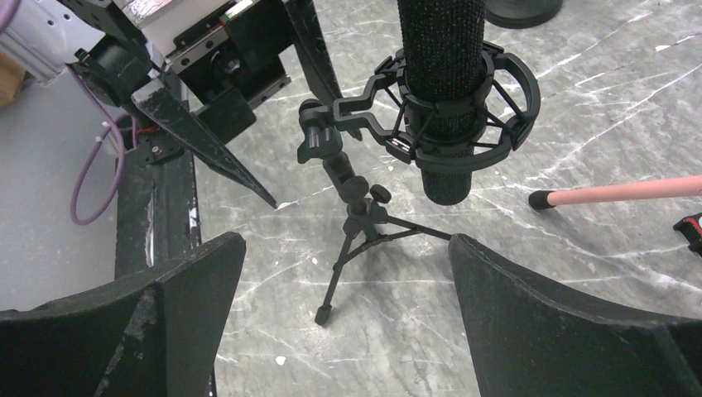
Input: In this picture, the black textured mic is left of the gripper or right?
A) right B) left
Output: A)
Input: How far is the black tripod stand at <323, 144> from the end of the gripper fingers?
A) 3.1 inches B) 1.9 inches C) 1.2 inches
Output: A)
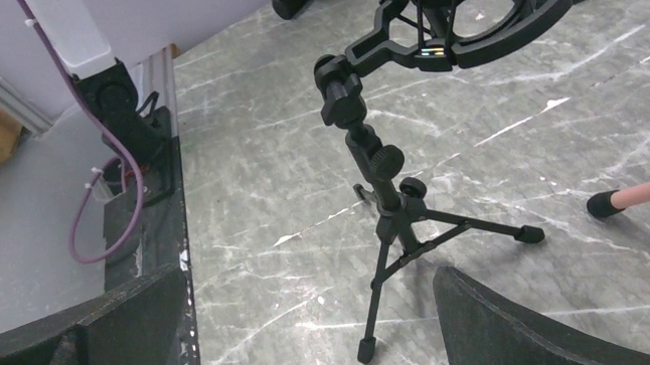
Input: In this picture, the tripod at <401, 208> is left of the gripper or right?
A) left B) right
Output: B)
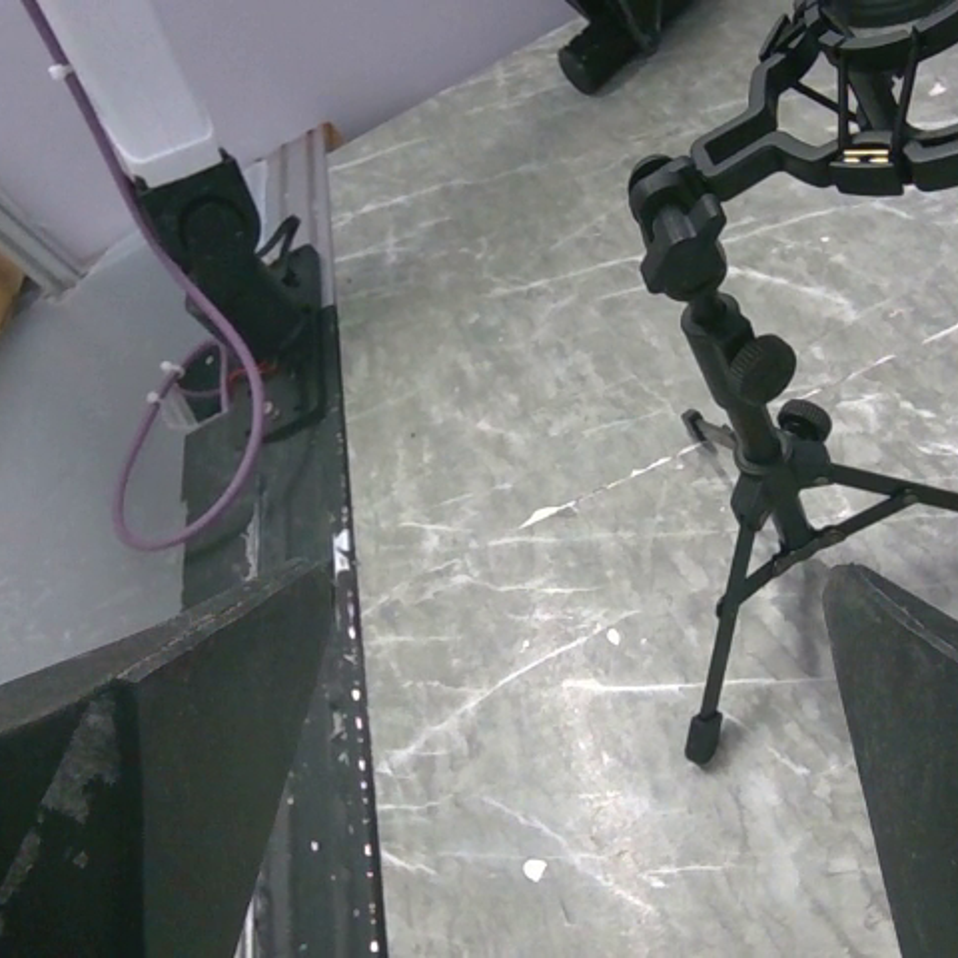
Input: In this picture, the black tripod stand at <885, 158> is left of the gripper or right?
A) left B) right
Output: B)
